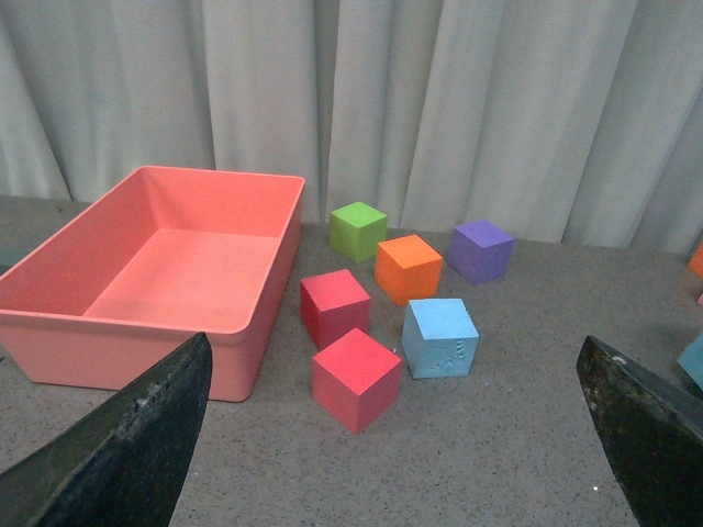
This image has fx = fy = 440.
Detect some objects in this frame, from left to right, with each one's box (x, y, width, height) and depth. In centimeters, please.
1. pink bin: [0, 167, 304, 235]; 62.6 cm
2. red cube: [300, 269, 70, 81]; 46.3 cm
3. red cube: [312, 329, 89, 105]; 38.1 cm
4. green cube: [330, 202, 57, 62]; 61.1 cm
5. orange cube: [375, 235, 68, 71]; 53.4 cm
6. light blue cube: [401, 299, 78, 80]; 43.0 cm
7. purple cube: [447, 220, 67, 64]; 58.6 cm
8. light blue cube: [678, 333, 25, 56]; 47.7 cm
9. orange cube: [688, 244, 15, 33]; 67.4 cm

